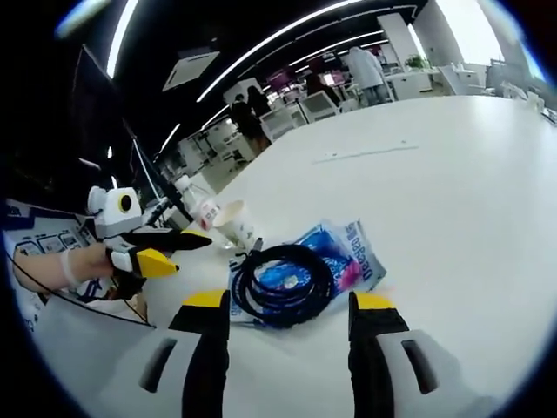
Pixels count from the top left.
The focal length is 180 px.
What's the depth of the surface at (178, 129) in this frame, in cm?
About 455.4 cm
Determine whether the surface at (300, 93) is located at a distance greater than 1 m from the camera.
Yes
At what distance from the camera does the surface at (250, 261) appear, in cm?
About 22.6 cm
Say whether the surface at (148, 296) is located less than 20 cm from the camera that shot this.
No
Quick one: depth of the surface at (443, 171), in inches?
About 9.3 in
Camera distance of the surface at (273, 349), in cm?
About 16.9 cm
